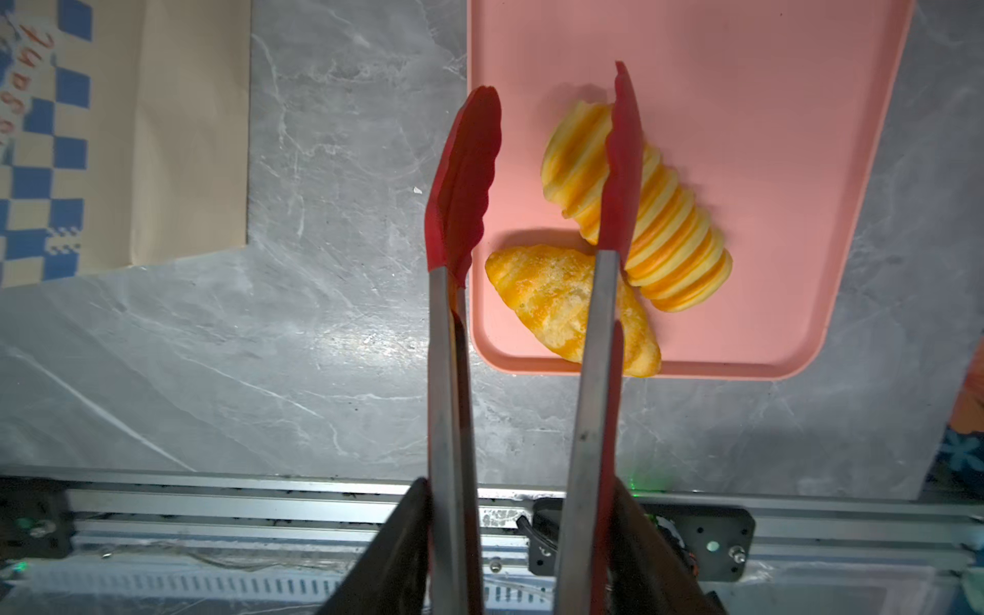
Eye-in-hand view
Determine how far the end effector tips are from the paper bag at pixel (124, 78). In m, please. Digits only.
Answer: 0.232
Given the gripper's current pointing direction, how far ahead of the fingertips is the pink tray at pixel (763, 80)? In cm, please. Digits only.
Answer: 19.8
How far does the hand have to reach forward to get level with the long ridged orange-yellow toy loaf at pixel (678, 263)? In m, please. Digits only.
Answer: 0.136
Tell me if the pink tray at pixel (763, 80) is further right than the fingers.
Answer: yes
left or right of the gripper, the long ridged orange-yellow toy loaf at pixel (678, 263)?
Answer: right
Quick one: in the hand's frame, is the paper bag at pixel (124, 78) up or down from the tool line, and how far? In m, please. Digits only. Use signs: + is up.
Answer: 0.100
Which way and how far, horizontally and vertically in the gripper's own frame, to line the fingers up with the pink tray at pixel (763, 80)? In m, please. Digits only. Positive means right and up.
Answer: 0.165, 0.105
